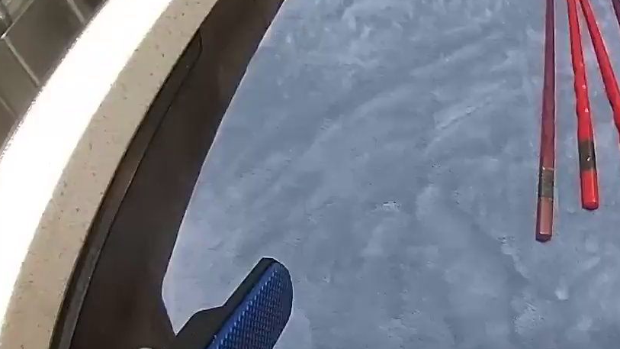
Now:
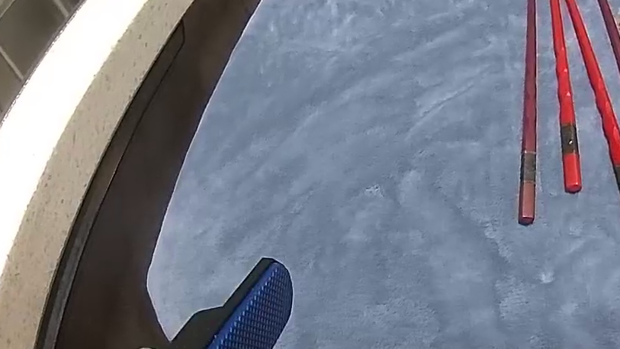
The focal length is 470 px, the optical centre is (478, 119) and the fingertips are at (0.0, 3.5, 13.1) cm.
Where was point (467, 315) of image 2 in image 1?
[482, 330]
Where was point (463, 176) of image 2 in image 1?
[481, 192]
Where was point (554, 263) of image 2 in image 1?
[570, 280]
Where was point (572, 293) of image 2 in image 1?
[587, 310]
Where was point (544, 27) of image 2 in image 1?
[563, 42]
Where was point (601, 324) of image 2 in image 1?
[615, 341]
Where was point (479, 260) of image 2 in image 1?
[495, 275]
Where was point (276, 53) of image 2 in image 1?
[293, 65]
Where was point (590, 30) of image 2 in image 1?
[608, 45]
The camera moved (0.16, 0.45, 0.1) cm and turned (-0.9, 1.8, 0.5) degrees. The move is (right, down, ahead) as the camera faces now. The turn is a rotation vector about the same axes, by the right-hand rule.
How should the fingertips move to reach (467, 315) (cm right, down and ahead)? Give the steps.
Match in image 1: (482, 330)
Lens distortion: too large to triangulate
Depth ≈ 20.4 cm
Right of the camera ≈ -0.5 cm
Down from the camera ≈ 9.1 cm
Offset = (right, down, depth) - fingertips = (-0.5, 9.1, 20.4) - (0.0, 3.5, 13.1) = (-0.5, 5.6, 7.3) cm
Between the fingers? no
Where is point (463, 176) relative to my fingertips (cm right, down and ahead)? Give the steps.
Match in image 1: (481, 192)
Lens distortion: small
Without the rotation = (481, 192) rotated by (0.9, -1.8, -0.5) degrees = (467, 185)
Parallax in y = 185 - 176 = 9 px, too small to triangulate
Depth ≈ 25.0 cm
Right of the camera = (x - centre x) * depth / focal length = (463 - 478) * 25.0 / 470 = -0.8 cm
Down from the camera = (y - centre y) * depth / focal length = (176 - 119) * 25.0 / 470 = 3.0 cm
Offset = (right, down, depth) - fingertips = (-0.8, 3.0, 25.0) - (0.0, 3.5, 13.1) = (-0.8, -0.5, 11.9) cm
Between the fingers? no
